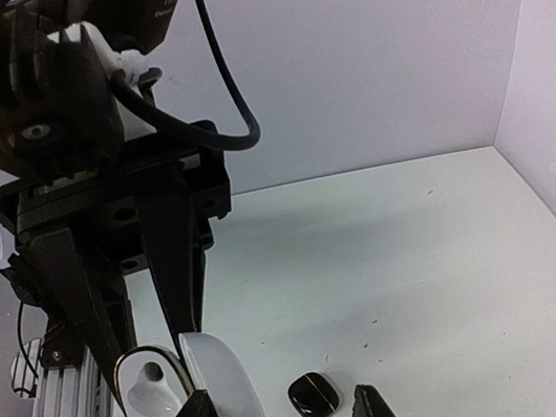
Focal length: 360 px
What's the as-the-crow-flies distance from the surface at x=507, y=119 to the small black case seen at x=314, y=397 (centimeters)? No need to be exact. Leave out the unit.

59

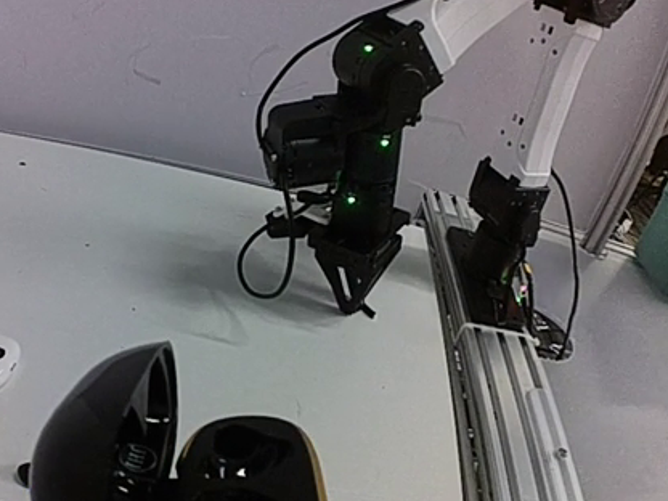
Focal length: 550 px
What's the as-the-crow-flies distance from the surface at x=447, y=4 to the surface at x=363, y=142 (centimeters)? No need to be exact. Leave out the unit.

14

